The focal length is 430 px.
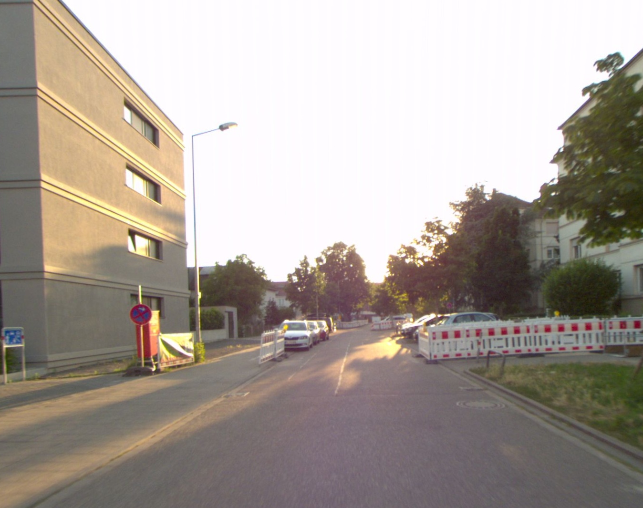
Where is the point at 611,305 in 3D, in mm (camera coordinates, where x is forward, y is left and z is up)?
(26563, -18703, -3316)

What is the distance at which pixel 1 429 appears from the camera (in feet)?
23.2

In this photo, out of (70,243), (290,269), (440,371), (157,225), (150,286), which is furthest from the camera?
(290,269)

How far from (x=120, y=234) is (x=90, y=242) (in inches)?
87.7

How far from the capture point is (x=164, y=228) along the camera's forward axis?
23.7 metres

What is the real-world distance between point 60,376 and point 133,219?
8.25m

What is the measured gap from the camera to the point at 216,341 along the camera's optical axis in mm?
30468

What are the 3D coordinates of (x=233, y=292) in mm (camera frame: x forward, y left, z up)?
(46291, 9044, -4220)

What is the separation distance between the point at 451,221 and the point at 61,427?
50.7 meters

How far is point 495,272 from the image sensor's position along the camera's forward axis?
34.9m

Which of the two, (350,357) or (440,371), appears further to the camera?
(350,357)

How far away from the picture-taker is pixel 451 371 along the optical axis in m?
11.8

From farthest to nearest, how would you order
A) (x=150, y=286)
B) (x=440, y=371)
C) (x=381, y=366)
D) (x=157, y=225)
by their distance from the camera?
1. (x=157, y=225)
2. (x=150, y=286)
3. (x=381, y=366)
4. (x=440, y=371)

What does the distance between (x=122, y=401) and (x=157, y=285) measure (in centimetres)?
1373

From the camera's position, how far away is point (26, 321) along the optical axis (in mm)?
14130

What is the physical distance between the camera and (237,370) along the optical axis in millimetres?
13878

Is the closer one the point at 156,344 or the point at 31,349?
the point at 156,344

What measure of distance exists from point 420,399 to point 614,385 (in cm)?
371

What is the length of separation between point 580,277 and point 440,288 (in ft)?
25.7

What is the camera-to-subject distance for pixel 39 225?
14.6 meters

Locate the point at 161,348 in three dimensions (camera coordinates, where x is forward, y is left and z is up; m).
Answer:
(12.82, 4.65, -2.83)

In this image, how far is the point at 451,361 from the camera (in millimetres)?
14747

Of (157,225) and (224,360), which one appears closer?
(224,360)
